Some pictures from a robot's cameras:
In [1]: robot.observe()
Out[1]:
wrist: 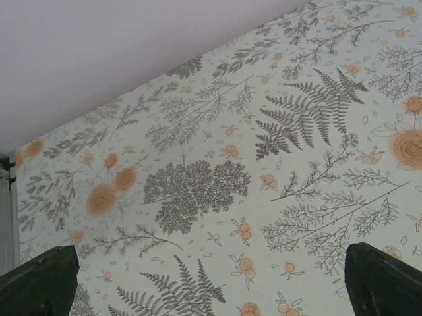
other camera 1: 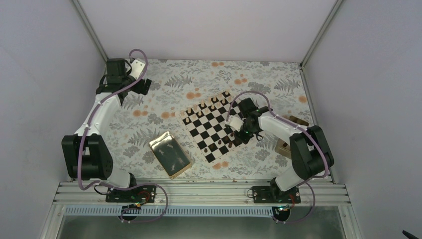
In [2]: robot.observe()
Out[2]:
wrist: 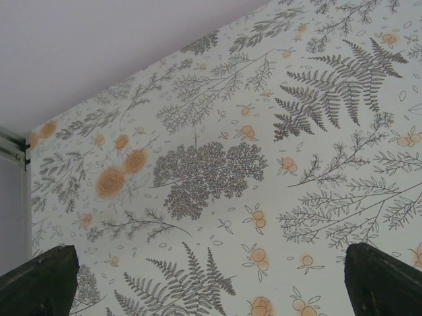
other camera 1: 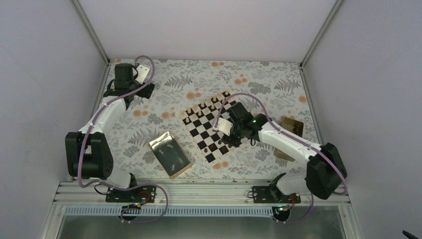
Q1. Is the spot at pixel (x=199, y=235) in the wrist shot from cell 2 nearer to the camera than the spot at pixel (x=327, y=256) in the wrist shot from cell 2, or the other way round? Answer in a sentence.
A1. The spot at pixel (x=327, y=256) in the wrist shot from cell 2 is closer.

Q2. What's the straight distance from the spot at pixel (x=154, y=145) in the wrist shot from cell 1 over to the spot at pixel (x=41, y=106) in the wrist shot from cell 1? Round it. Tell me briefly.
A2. 19 centimetres or so.

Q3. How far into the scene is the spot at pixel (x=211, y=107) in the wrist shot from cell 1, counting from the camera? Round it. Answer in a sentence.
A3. The depth is 38 centimetres.

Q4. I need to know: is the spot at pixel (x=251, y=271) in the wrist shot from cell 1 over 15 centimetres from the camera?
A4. yep

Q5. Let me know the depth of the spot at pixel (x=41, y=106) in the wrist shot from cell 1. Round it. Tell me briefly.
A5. 41 centimetres, roughly.

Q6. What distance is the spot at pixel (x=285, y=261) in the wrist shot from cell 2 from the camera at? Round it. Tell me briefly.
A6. About 25 centimetres.

